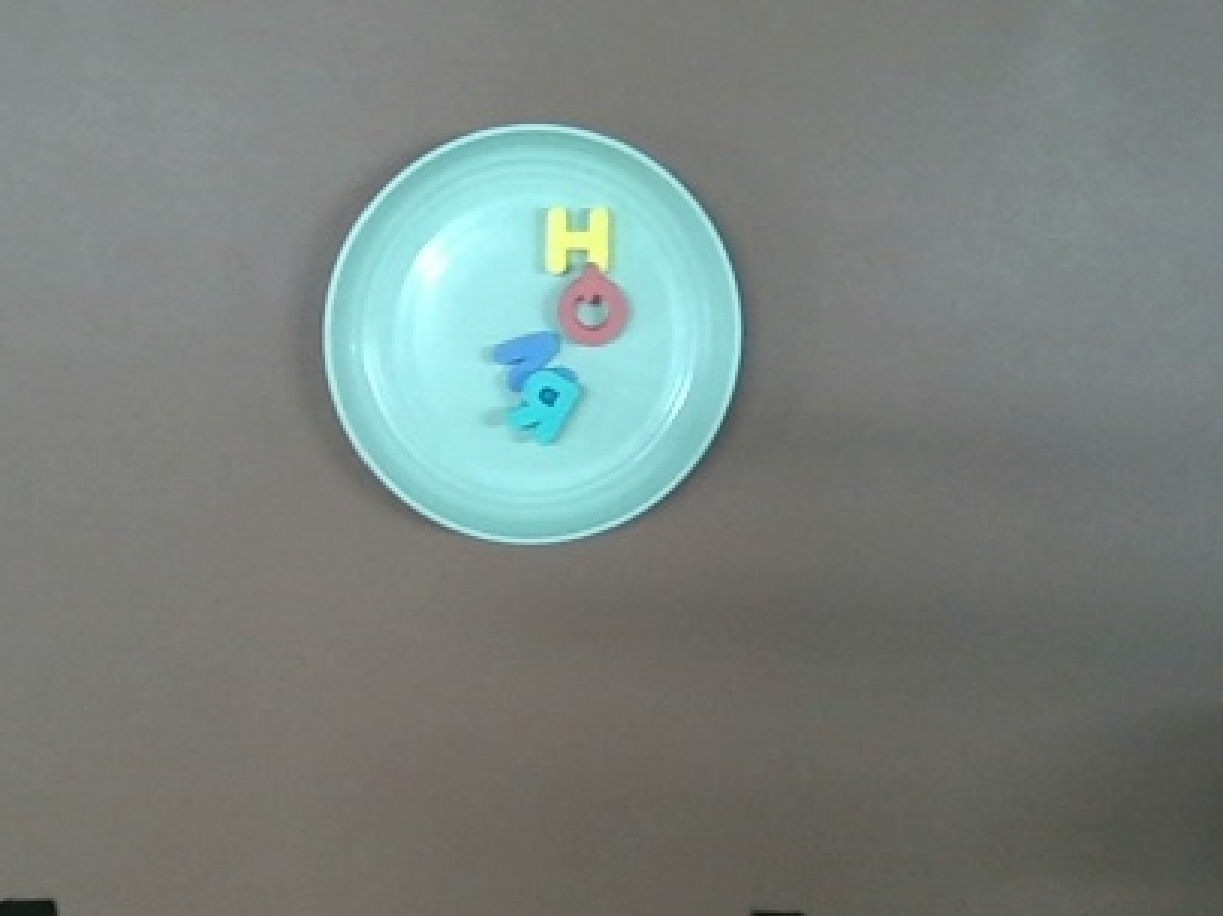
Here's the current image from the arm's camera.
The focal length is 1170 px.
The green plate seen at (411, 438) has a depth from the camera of 23 in.
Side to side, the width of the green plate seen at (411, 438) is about 8 in.
